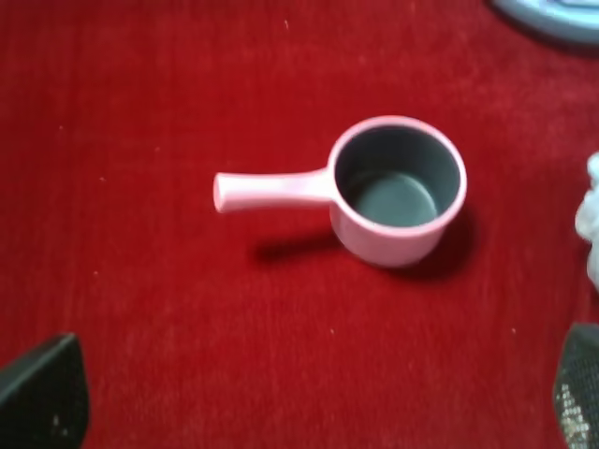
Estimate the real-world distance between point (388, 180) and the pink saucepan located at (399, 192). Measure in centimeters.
1.2 centimeters

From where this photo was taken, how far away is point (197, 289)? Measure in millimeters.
Close to 381 millimeters.

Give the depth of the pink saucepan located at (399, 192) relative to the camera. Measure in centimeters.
The pink saucepan located at (399, 192) sits about 41.5 centimeters away.

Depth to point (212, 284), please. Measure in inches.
Its depth is about 15.0 inches.

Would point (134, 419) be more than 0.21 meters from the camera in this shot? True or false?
true

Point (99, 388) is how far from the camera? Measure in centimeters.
I'd say 34.9 centimeters.

